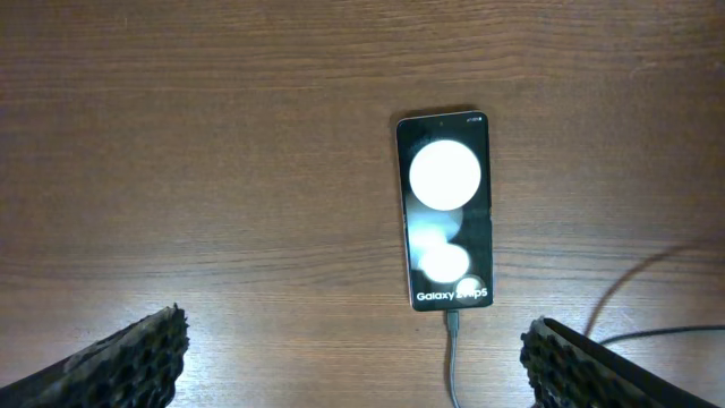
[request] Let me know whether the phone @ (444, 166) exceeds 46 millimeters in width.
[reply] Yep.
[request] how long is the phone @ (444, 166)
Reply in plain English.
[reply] 164 millimeters, roughly.
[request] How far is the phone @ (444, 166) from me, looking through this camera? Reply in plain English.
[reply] Close to 293 millimeters.
